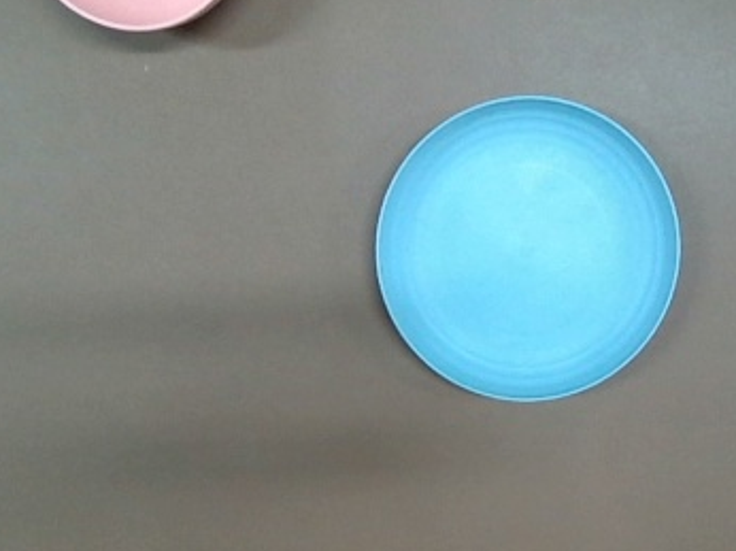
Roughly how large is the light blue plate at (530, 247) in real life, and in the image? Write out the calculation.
True span: about 20.4 cm
Opposite edges: (375, 248), (681, 248)
Apparent span = 681 - 375 = 306 px
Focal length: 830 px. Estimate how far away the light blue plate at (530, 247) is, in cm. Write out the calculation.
Distance from the camera = focal length * true span / apparent span = 830 * 20.4 / 306 = 55.3 cm
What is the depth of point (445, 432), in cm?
58.6
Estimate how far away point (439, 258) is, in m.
0.56
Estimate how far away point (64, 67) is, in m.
0.53
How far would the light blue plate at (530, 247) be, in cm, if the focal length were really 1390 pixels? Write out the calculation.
Distance from the camera = focal length * true span / apparent span = 1390 * 20.4 / 306 = 92.7 cm
